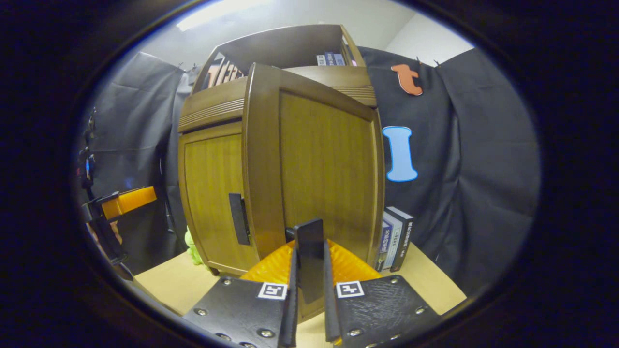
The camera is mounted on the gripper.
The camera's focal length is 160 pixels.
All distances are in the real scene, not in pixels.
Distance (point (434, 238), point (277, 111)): 1014 mm
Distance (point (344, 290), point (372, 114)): 323 mm
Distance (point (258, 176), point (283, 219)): 64 mm
